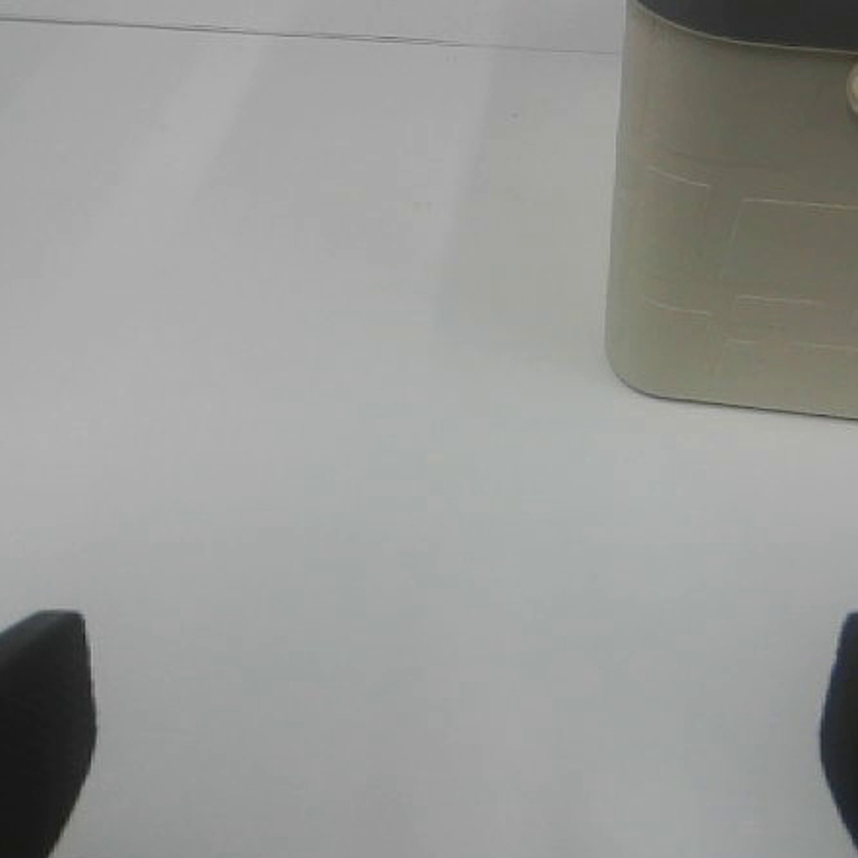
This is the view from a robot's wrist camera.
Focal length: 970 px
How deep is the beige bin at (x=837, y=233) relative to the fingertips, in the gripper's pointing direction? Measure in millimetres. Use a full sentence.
Projected onto the approach axis, the distance from the fingertips to the beige bin at (x=837, y=233) comes to 268 millimetres.
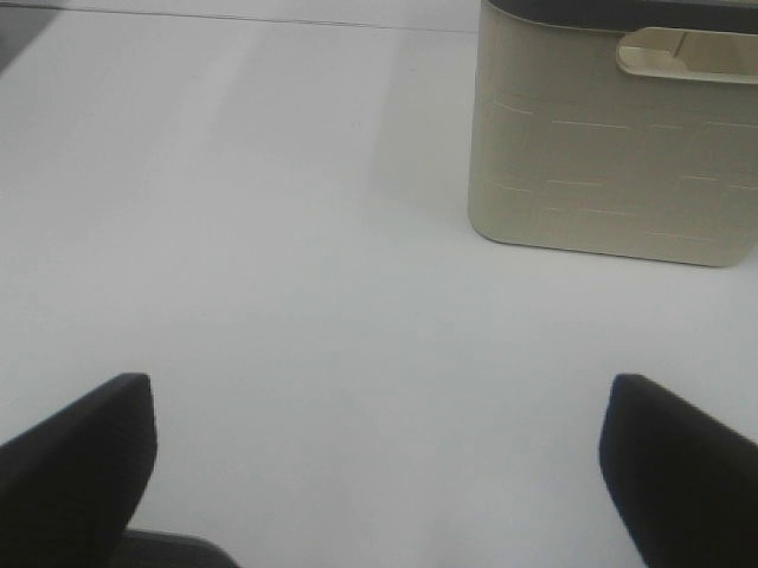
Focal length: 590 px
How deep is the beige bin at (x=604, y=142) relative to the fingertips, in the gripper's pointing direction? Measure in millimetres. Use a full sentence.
Projected onto the approach axis, the distance from the fingertips to the beige bin at (x=604, y=142) comes to 269 millimetres.
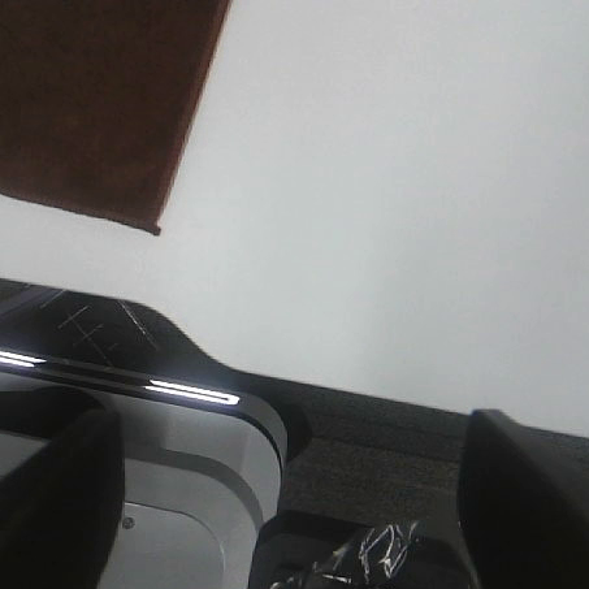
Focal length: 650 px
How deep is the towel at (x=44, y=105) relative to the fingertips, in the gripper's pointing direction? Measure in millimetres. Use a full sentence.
Projected onto the approach axis, the distance from the fingertips to the towel at (x=44, y=105) comes to 241 millimetres.
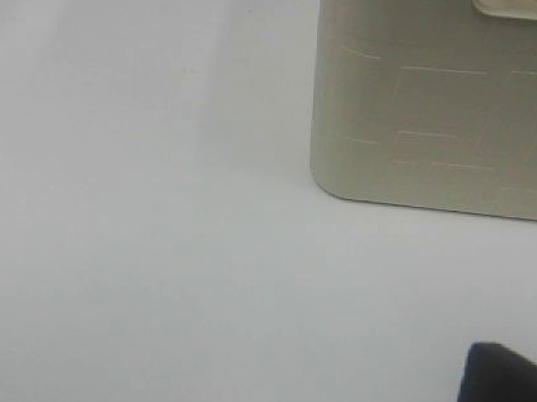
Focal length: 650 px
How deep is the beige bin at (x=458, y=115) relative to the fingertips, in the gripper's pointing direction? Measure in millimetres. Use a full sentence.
Projected onto the approach axis, the distance from the fingertips to the beige bin at (x=458, y=115) comes to 278 millimetres.
